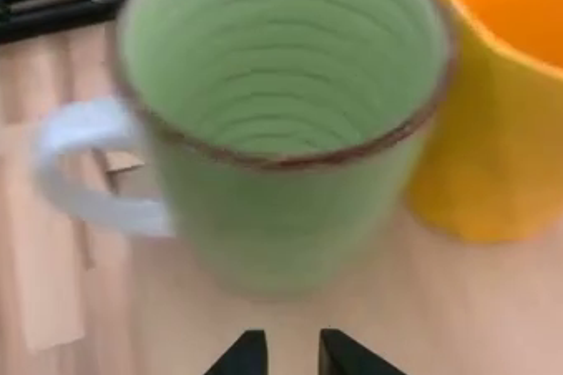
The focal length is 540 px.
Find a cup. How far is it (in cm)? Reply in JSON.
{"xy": [281, 52], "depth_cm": 17.6}
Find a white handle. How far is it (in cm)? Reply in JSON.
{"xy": [93, 123], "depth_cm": 15.3}
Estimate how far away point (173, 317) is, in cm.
21.1
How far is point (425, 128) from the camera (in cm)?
12.9
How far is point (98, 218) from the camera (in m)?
0.178
